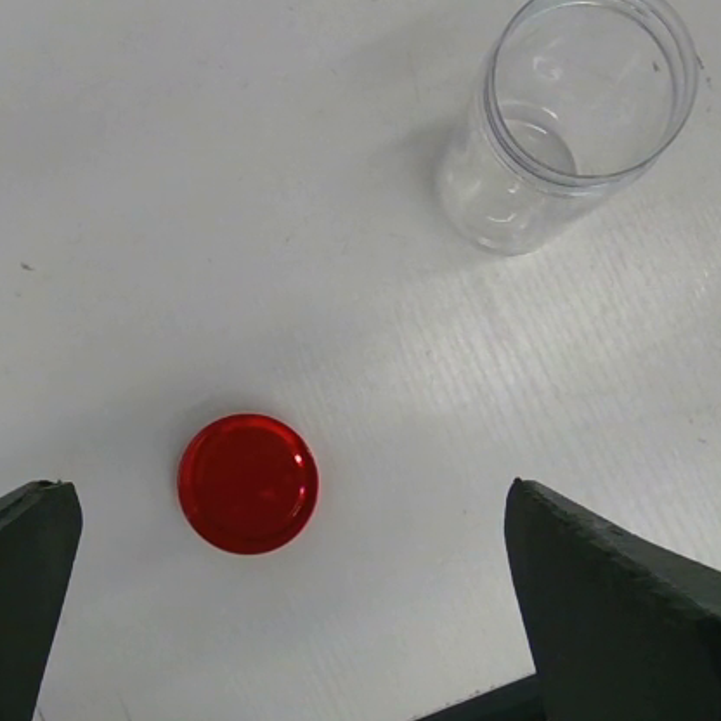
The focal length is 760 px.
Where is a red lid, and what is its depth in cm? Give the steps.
Pixel: (245, 475)
Edges: (179, 484), (318, 484)
Apparent size = 318 − 179 = 139 px
Physical size ≈ 6.4 cm
Distance = focal length × physical size / apparent size = 760 × 6.4 / 139 = 35.0 cm
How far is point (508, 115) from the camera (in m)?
0.252
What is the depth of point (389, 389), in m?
0.348
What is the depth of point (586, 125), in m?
0.249
